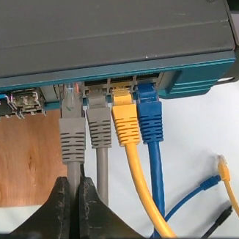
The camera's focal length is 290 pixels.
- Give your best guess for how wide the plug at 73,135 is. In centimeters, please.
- 1.3 cm
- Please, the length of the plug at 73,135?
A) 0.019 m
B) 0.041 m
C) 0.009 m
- B
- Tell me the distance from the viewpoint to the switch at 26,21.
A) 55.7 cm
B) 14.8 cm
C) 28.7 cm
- B
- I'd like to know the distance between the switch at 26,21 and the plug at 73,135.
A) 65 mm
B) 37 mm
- A
